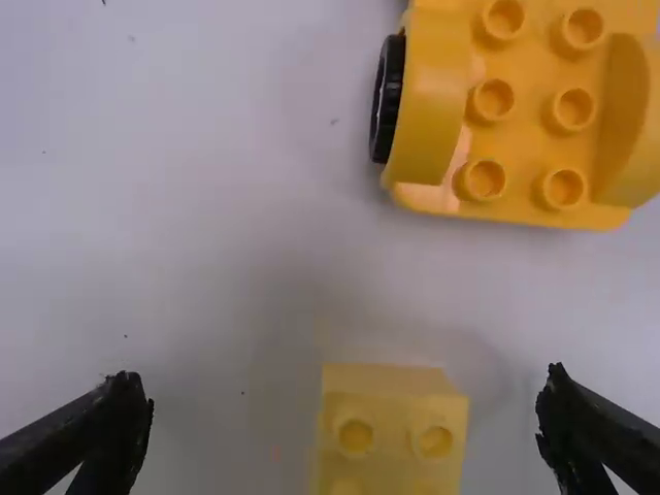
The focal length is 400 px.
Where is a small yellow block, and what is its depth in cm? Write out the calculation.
Location: (391, 418)
Opposite edges: (318, 427), (466, 436)
Size in the image = sqrt((466 - 318)**2 + (436 - 427)**2) = 148 px
Real size ~ 3.1 cm
Distance from the camera = focal length * real size / size in the image = 400 * 3.1 / 148 = 8.4 cm
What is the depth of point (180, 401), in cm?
10.4
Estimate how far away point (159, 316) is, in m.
0.103
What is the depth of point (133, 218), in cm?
10.2
